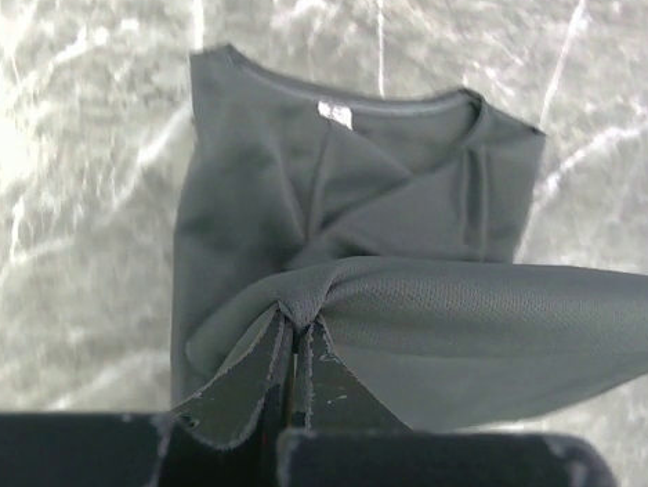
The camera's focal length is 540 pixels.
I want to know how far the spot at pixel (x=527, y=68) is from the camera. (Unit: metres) 0.37
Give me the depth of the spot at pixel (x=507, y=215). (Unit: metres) 0.37
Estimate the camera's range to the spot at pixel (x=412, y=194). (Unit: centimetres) 33
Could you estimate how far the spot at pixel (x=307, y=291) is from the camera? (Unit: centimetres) 14
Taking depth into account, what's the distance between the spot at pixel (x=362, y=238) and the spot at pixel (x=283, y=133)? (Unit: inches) 3
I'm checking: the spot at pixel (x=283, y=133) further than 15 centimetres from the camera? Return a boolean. True
